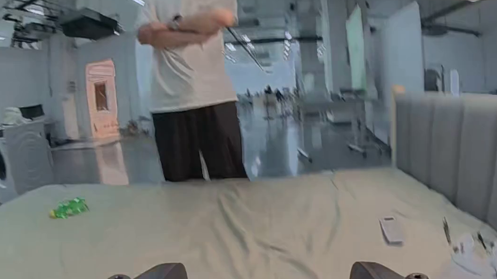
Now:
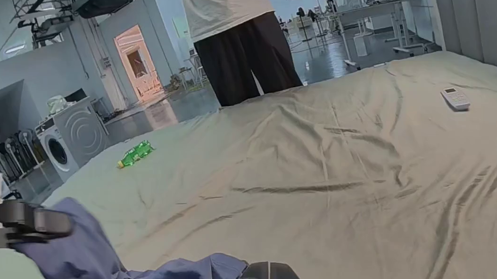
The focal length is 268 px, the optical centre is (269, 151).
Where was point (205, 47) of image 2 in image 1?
[161, 119]
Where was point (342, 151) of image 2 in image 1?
[266, 272]
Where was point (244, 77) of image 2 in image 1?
[193, 156]
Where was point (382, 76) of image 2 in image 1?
[326, 187]
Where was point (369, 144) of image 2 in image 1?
[294, 270]
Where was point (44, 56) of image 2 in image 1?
[17, 57]
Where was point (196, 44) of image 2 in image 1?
[154, 114]
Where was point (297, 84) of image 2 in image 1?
[242, 175]
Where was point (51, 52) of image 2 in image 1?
[25, 56]
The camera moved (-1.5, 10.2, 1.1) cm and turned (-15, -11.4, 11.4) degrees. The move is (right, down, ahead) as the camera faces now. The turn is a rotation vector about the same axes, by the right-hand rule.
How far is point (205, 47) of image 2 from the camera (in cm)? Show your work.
Same point in image 1: (161, 119)
Lens distortion: too large to triangulate
Depth by eye ≈ 108.1 cm
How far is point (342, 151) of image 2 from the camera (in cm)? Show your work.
Same point in image 1: (266, 272)
Lens distortion: too large to triangulate
Depth by eye ≈ 57.2 cm
